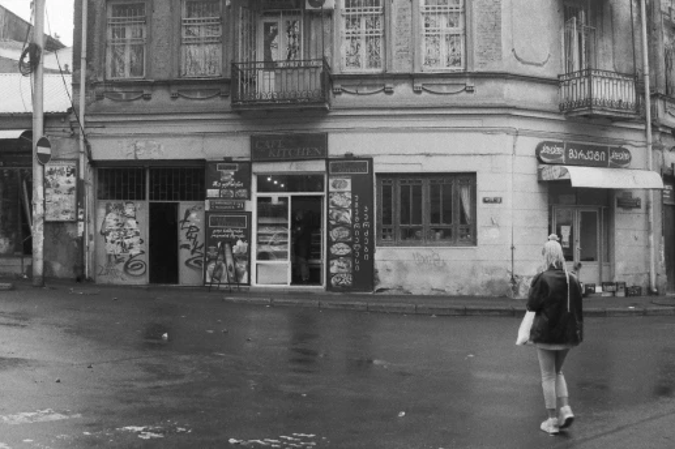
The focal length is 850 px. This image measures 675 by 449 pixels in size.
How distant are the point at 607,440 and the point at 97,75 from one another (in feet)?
57.6

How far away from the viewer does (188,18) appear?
2118 cm

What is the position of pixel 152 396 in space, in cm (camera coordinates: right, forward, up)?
(-182, 840, -168)

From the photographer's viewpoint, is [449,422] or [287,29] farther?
[287,29]

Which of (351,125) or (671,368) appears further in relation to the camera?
(351,125)

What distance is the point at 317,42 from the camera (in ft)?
67.3

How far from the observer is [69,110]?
21617 millimetres

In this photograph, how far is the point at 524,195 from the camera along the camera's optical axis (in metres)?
20.2

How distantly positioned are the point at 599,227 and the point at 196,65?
11.1m

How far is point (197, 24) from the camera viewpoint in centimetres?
2111

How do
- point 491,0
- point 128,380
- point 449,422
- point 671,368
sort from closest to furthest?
point 449,422 < point 128,380 < point 671,368 < point 491,0

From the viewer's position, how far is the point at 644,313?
735 inches

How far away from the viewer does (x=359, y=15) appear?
67.4 feet

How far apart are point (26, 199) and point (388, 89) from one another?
9.92 metres

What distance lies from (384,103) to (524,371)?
10654 millimetres

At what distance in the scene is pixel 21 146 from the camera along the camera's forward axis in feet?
72.1

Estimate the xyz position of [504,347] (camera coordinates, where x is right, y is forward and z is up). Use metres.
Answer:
(2.47, 12.83, -1.82)

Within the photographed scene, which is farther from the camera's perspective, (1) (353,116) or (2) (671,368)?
(1) (353,116)

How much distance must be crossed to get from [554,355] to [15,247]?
59.1ft

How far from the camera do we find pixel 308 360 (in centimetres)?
1099

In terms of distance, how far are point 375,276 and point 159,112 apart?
674 centimetres

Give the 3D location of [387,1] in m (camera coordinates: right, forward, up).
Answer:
(1.19, 20.32, 5.35)

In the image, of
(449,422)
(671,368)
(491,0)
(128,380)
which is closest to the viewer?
(449,422)
